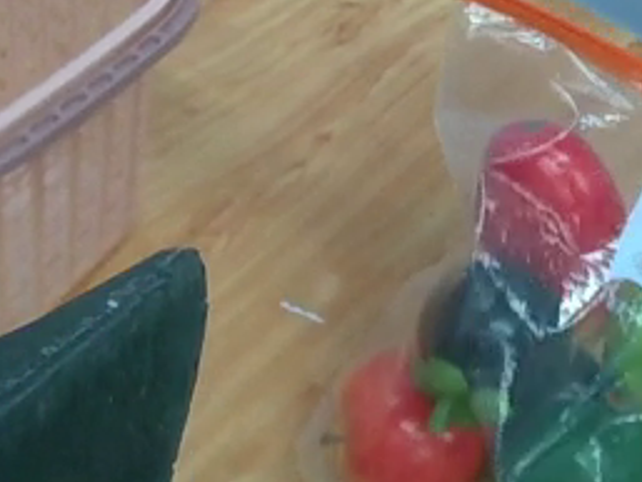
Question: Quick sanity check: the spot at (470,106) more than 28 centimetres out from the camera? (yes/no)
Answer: yes

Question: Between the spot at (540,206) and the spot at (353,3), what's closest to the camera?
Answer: the spot at (540,206)

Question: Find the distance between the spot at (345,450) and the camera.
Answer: about 45.3 centimetres

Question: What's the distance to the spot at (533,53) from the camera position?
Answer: about 40.7 centimetres

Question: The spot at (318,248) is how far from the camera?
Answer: about 57.6 centimetres

